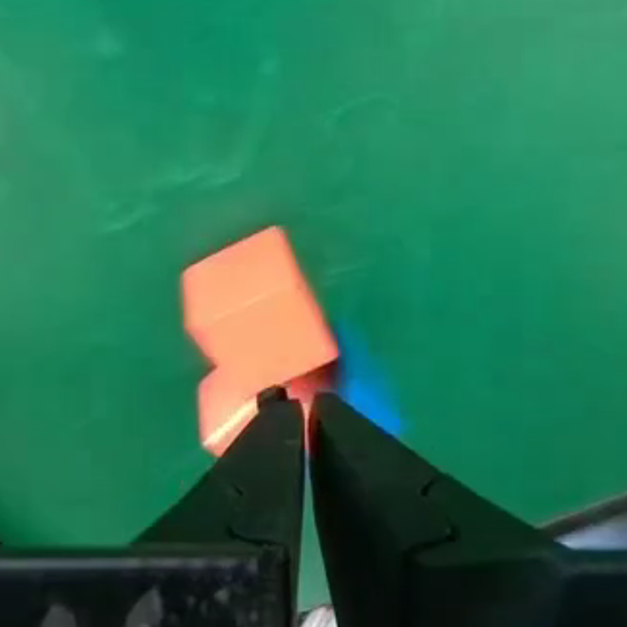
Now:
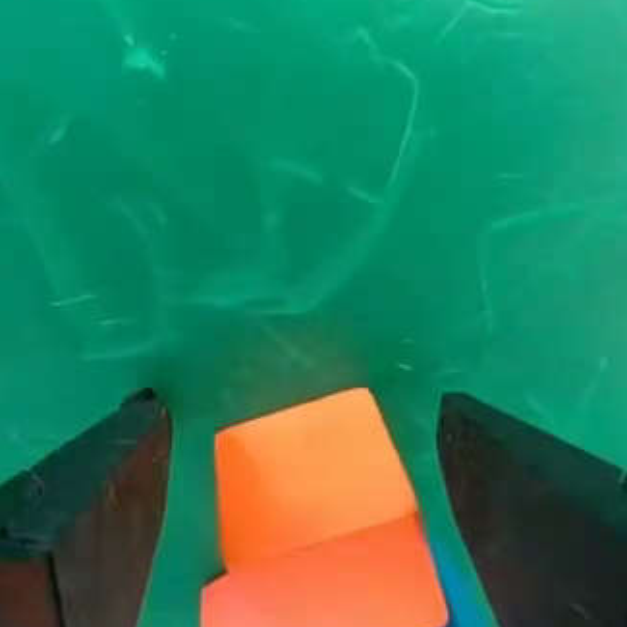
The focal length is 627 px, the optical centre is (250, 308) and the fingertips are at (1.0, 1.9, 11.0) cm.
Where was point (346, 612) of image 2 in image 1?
[272, 352]
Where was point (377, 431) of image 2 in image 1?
[281, 246]
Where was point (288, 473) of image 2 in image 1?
[230, 278]
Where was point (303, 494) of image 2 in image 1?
[235, 292]
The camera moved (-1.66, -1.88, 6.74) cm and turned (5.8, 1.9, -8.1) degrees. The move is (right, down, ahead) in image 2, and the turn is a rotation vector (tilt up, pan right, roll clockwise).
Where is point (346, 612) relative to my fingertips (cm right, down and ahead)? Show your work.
Same point in image 1: (272, 352)
Lens distortion: small
With the camera's turn undone = (272, 352) rotated by (-5.8, -1.9, 8.1) degrees = (240, 417)
Shift in y = 417 - 612 = -195 px
Pixels from centre = 417 - 308 = 109 px
Depth = (focal length · move down - pixels from centre · move ahead) / shift = (627 · (-1.88) - 109 · 6.74) / (-195) = (-1178.76 - 734.66) / (-195) = -1913.42 / (-195) = 9.8 cm
Right of the camera = (x - centre x) · depth / focal length = (346 - 250) · 9.8 / 627 = 1.5 cm
Down from the camera = (y - centre y) · depth / focal length = (612 - 308) · 9.8 / 627 = 4.8 cm
From the fingertips = (right, down, depth) - fingertips = (1.5, 4.8, 9.8) - (1.0, 1.9, 11.0) = (0.5, 2.9, -1.2) cm
Between the fingers? no
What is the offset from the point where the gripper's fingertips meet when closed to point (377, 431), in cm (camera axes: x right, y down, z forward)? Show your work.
Same point in image 1: (281, 246)
Lens distortion: small
With the camera's turn undone = (281, 246) rotated by (-5.8, -1.9, 8.1) degrees = (264, 313)
Shift in y = 313 - 431 = -118 px
Pixels from centre = 313 - 308 = 5 px
Depth = (focal length · move down - pixels from centre · move ahead) / shift = (627 · (-1.88) - 5 · 6.74) / (-118) = (-1178.76 - 33.7) / (-118) = -1212.46 / (-118) = 10.3 cm
Right of the camera = (x - centre x) · depth / focal length = (377 - 250) · 10.3 / 627 = 2.1 cm
Down from the camera = (y - centre y) · depth / focal length = (431 - 308) · 10.3 / 627 = 2.0 cm
From the fingertips = (right, down, depth) - fingertips = (2.1, 2.0, 10.3) - (1.0, 1.9, 11.0) = (1.1, 0.1, -0.7) cm
Between the fingers? yes
